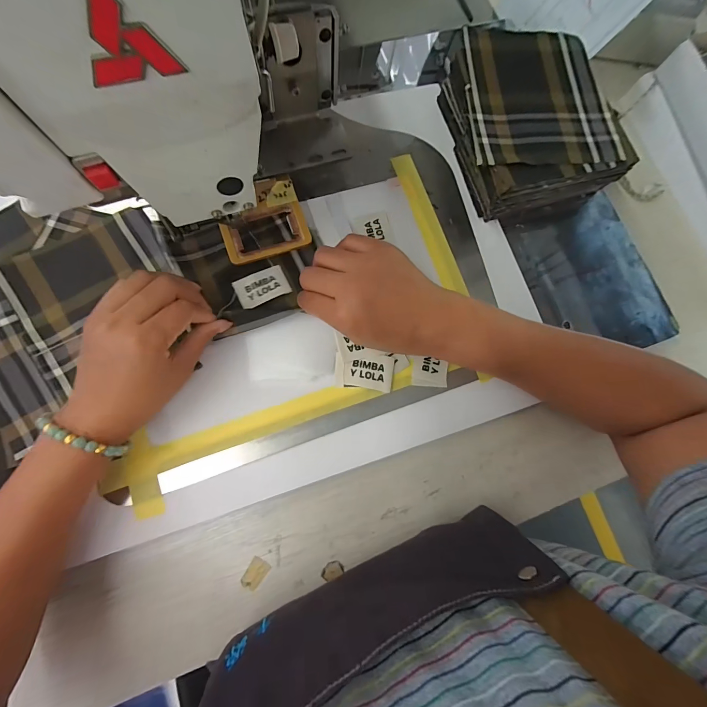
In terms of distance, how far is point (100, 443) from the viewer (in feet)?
0.77

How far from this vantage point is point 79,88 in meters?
0.14

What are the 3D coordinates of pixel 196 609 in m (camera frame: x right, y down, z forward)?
(-0.136, 0.222, 0.280)

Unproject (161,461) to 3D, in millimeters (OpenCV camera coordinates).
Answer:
(-170, 96, 285)

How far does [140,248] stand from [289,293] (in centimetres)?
15.6

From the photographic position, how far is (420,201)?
0.35 meters

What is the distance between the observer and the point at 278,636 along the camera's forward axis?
0.22 meters

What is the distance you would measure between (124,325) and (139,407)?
0.07m

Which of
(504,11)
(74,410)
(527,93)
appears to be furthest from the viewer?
(504,11)

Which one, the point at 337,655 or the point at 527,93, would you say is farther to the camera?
the point at 527,93

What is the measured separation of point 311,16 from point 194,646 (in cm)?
52.7

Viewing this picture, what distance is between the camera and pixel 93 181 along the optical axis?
190 millimetres

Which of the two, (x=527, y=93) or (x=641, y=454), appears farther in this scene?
(x=527, y=93)

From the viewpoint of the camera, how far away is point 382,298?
0.788 ft

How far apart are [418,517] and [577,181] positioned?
14.60 inches

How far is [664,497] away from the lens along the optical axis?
0.23m

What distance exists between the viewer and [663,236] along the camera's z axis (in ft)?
1.28

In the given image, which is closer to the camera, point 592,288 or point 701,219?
point 592,288

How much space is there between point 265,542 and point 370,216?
34.1 cm

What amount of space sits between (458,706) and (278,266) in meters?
0.34

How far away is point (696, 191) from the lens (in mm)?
389

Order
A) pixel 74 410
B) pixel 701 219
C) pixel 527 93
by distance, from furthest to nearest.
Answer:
pixel 701 219 → pixel 527 93 → pixel 74 410

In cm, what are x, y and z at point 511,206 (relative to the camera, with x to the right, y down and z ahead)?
(16.8, -15.6, 34.2)
